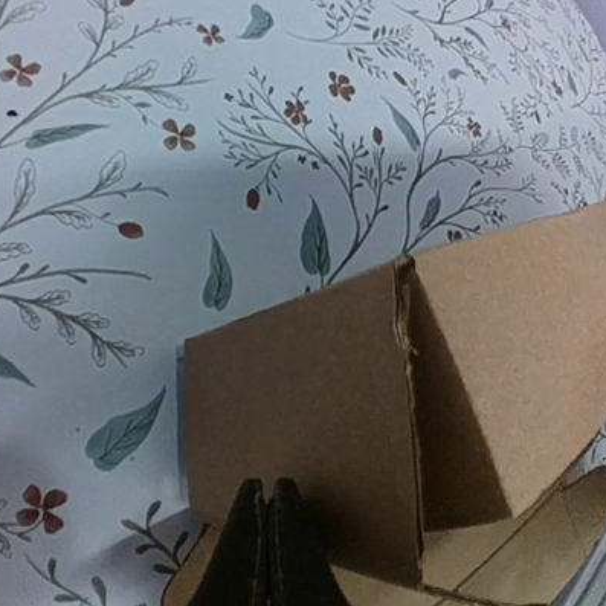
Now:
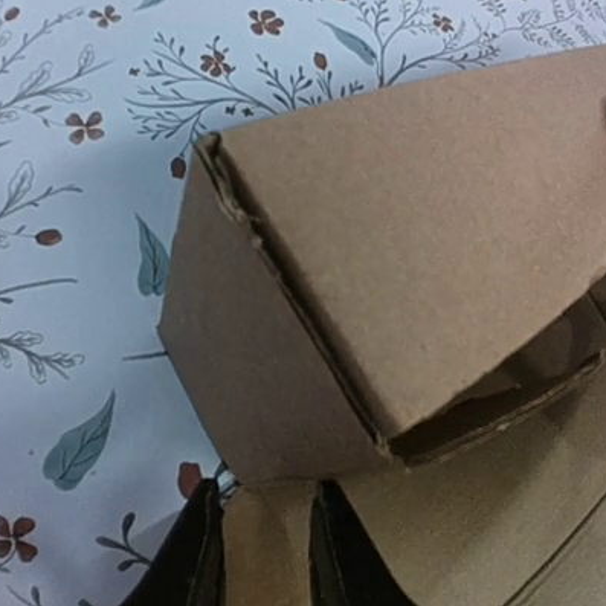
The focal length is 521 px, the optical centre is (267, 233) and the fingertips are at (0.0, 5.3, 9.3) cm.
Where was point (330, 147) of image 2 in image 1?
[479, 283]
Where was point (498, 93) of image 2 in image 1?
[567, 242]
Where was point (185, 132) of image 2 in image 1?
[263, 168]
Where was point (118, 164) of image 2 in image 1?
[203, 180]
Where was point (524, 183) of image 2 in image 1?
[580, 327]
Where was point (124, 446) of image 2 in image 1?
[163, 439]
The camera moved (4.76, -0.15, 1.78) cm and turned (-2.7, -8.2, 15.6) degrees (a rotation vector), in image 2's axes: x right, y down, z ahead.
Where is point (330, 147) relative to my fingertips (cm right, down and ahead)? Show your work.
Same point in image 1: (479, 283)
Lens distortion: noticeable, but triangulation still works here
With the camera's turn undone = (479, 283) rotated by (2.7, 8.2, -15.6) degrees = (574, 188)
Parallax in x = 574 - 330 = 244 px
Pixels from centre = 574 - 267 = 307 px
Depth = (focal length * move right - pixels from centre * move ahead) / parallax = (521 * 4.76 - 307 * 1.78) / 244 = (2479.96 - 546.46) / 244 = 1933.5 / 244 = 7.9 cm
Right of the camera = (x - centre x) * depth / focal length = (330 - 267) * 7.9 / 521 = 1.0 cm
Down from the camera = (y - centre y) * depth / focal length = (147 - 233) * 7.9 / 521 = -1.3 cm
From the fingertips = (right, down, depth) - fingertips = (1.0, -1.3, 7.9) - (0.0, 5.3, 9.3) = (1.0, -6.6, -1.4) cm
Is that point where the fingertips would close? no
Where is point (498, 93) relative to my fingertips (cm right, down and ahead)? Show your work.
Same point in image 1: (567, 242)
Lens distortion: too large to triangulate
Depth by eye: about 9.8 cm
Right of the camera: about 4.8 cm
Down from the camera: about -2.9 cm
From the fingertips = (right, down, depth) - fingertips = (4.8, -2.9, 9.8) - (0.0, 5.3, 9.3) = (4.8, -8.2, 0.5) cm
Is that point where the fingertips would close? no
